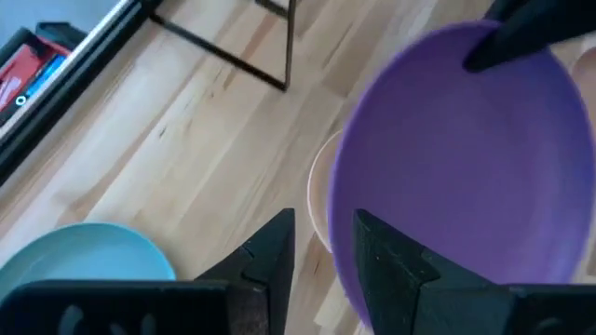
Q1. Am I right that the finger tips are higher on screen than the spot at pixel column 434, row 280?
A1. yes

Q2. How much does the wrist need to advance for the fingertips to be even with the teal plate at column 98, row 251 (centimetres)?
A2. 17 centimeters

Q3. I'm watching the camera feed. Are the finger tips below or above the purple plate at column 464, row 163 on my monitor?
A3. below

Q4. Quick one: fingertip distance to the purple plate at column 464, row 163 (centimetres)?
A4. 13 centimeters

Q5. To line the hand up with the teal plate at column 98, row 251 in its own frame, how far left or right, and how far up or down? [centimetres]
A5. left by 22 centimeters, then down by 13 centimeters

